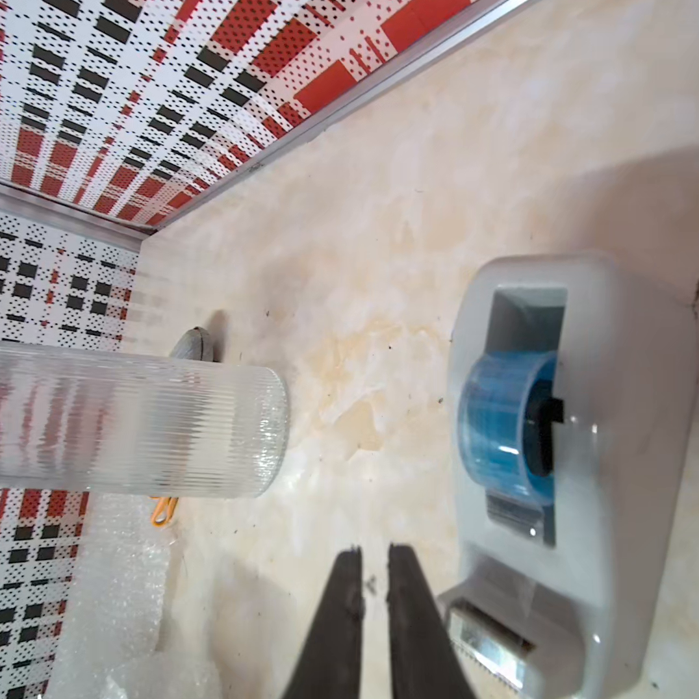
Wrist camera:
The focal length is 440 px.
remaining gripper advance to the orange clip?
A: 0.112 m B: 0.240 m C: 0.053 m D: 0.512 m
B
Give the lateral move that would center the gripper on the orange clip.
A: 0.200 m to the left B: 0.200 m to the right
A
